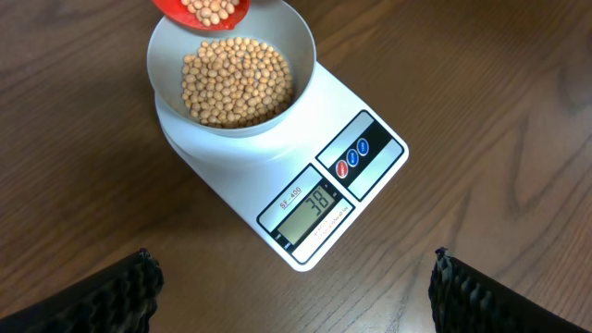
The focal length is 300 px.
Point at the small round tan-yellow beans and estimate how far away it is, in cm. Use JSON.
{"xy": [235, 82], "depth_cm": 24.8}
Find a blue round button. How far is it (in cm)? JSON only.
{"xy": [352, 159], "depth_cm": 26.9}
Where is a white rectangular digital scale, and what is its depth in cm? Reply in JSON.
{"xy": [277, 171], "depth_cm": 25.5}
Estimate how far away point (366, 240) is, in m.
0.27
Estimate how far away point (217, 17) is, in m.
0.20
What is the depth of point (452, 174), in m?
0.29
